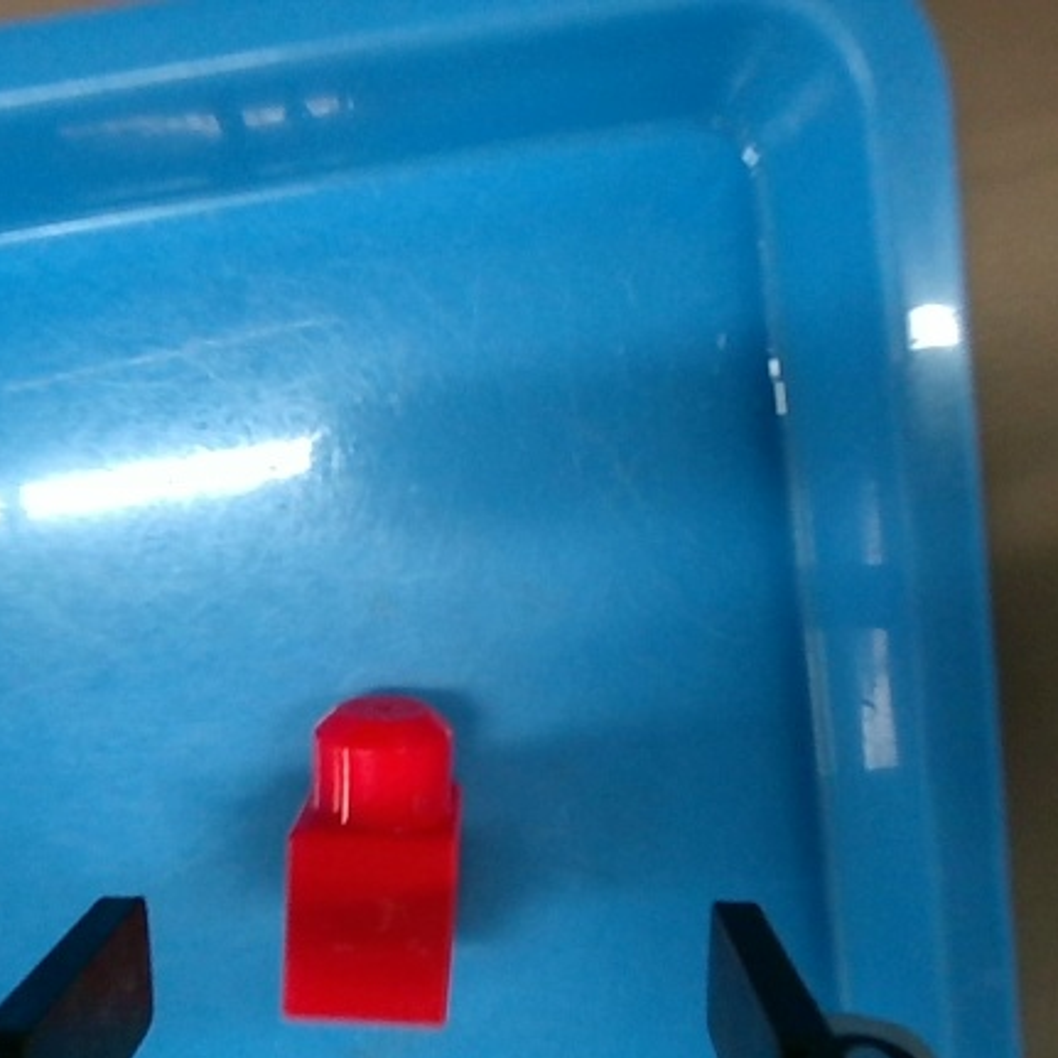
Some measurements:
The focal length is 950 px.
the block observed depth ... 17.4cm.
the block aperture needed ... 3.1cm.
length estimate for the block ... 6.0cm.
